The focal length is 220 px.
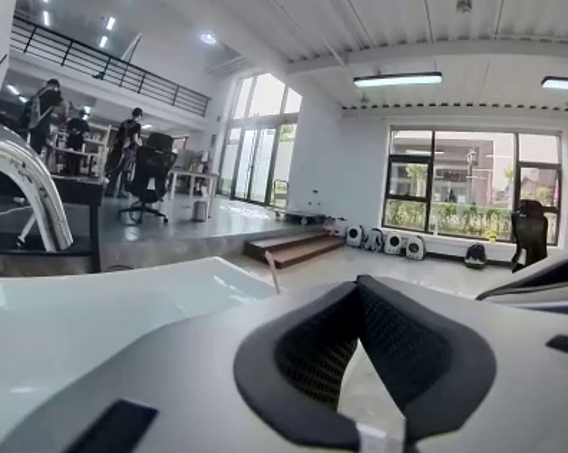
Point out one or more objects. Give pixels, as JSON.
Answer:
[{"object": "toothbrush handle", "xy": [273, 270]}]

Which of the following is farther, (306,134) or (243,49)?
(306,134)

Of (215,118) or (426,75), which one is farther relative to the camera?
(215,118)

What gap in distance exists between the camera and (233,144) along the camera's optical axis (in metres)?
5.903

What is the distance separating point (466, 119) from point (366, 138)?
189.9 centimetres

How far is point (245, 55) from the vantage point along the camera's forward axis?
2.113 metres

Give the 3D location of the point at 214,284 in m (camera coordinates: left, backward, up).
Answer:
(0.165, -0.537, -0.137)

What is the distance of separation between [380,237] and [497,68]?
3060mm

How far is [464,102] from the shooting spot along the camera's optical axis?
7.415 feet

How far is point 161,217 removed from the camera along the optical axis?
9.928ft

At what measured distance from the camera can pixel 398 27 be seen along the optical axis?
4.228 ft

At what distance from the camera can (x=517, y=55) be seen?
792 mm

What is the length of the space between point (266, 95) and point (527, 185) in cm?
628.4

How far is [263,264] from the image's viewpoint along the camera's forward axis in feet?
8.888

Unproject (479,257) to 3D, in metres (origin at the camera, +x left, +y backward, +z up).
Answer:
(-2.782, -2.399, -0.626)

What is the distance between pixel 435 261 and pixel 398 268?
32.40 inches

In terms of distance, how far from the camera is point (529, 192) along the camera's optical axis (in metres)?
2.132

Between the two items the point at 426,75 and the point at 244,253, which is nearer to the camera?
the point at 426,75
